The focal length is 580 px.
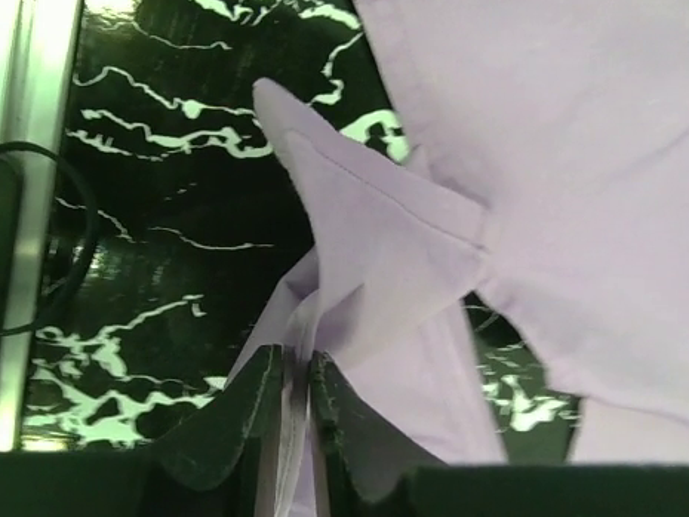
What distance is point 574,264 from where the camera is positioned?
33.7 centimetres

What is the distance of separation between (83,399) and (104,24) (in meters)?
0.153

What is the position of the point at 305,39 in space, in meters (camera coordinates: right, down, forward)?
(-0.016, -0.089, 0.239)

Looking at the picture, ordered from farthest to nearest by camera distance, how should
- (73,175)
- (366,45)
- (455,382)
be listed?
(455,382), (366,45), (73,175)

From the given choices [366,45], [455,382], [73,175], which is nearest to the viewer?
[73,175]

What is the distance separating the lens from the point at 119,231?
228mm

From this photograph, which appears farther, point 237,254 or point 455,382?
point 455,382

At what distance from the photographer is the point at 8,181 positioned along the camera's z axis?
20.3 centimetres

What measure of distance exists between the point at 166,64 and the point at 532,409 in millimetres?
288

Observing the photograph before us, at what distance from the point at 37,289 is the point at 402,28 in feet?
0.612

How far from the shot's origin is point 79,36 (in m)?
0.204

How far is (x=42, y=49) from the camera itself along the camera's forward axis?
20.0 cm

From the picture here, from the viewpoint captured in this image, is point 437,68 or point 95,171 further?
point 437,68

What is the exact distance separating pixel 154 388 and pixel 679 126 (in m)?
0.316

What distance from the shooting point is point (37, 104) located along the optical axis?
0.204 meters

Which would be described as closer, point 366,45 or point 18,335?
point 18,335

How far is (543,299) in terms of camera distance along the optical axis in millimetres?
332

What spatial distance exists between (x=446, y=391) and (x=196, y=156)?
188 millimetres

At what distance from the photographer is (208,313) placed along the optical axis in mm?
255

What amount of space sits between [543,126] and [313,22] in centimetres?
13.1

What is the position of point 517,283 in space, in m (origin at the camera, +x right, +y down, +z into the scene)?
(0.094, 0.014, 0.321)

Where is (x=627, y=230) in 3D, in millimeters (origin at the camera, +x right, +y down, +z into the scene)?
(164, -16, 348)

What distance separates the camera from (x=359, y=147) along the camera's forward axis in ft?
0.805
